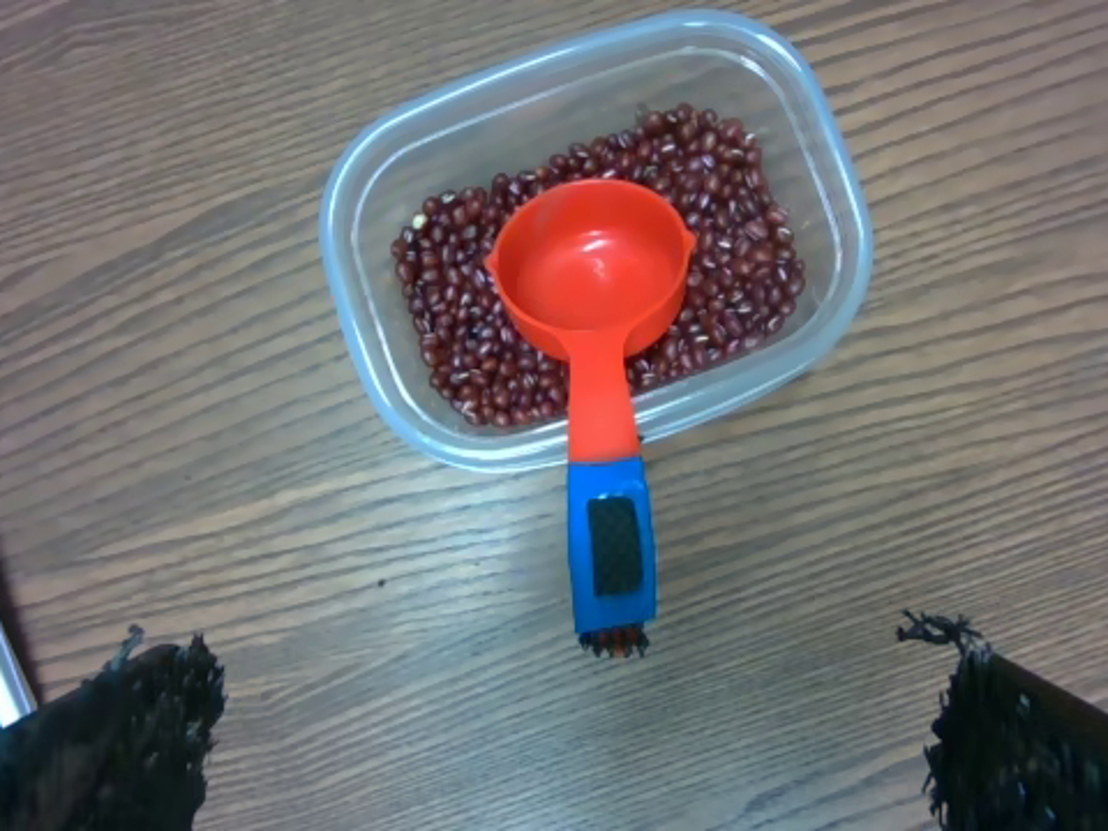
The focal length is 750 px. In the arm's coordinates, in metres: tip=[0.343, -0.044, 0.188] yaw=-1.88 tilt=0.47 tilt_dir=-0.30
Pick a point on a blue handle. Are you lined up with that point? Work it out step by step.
Blue handle: pixel (610, 520)
Where the gripper would land: (589, 560)
Offset right in the picture ≈ 0.005 m
Offset up in the picture ≈ 0.010 m
Picture right, in the arm's axes = (cos(yaw), sin(yaw)) = (cos(-1.88), sin(-1.88)) = (-0.304, -0.953)
Picture up, in the arm's axes = (-sin(yaw), cos(yaw)) = (0.953, -0.304)
Move = offset right × picture right + offset up × picture up = 0.005 × (-0.304, -0.953) + 0.010 × (0.953, -0.304) = (0.008, -0.008) m
Target = tip + move = (0.343, -0.044) + (0.008, -0.008) = (0.351, -0.052) m
Length of the move = √(0.008² + (-0.008)²) = 0.011 m
Lined up (within 0.02 m)? 0.011 < 0.02, so yes
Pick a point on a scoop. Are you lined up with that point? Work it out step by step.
Scoop: pixel (585, 264)
Where the gripper would land: (589, 560)
Offset right in the picture ≈ -0.003 m
Offset up in the picture ≈ 0.095 m
Picture right, in the arm's axes = (cos(yaw), sin(yaw)) = (cos(-1.88), sin(-1.88)) = (-0.304, -0.953)
Picture up, in the arm's axes = (-sin(yaw), cos(yaw)) = (0.953, -0.304)
Move = offset right × picture right + offset up × picture up = -0.003 × (-0.304, -0.953) + 0.095 × (0.953, -0.304) = (0.091, -0.026) m
Target = tip + move = (0.343, -0.044) + (0.091, -0.026) = (0.434, -0.070) m
Length of the move = √(0.091² + (-0.026)²) = 0.095 m
Lined up (within 0.02 m)? 0.095 ≥ 0.02, so no
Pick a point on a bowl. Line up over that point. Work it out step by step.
Bowl: pixel (492, 123)
Where the gripper would land: (589, 560)
Offset right in the picture ≈ -0.033 m
Offset up in the picture ≈ 0.132 m
Picture right, in the arm's axes = (cos(yaw), sin(yaw)) = (cos(-1.88), sin(-1.88)) = (-0.304, -0.953)
Picture up, in the arm's axes = (-sin(yaw), cos(yaw)) = (0.953, -0.304)
Move = offset right × picture right + offset up × picture up = -0.033 × (-0.304, -0.953) + 0.132 × (0.953, -0.304) = (0.136, -0.009) m
Target = tip + move = (0.343, -0.044) + (0.136, -0.009) = (0.479, -0.053) m
Length of the move = √(0.136² + (-0.009)²) = 0.136 m
Lined up before the move (within 0.02 m)? 0.136 ≥ 0.02, so no
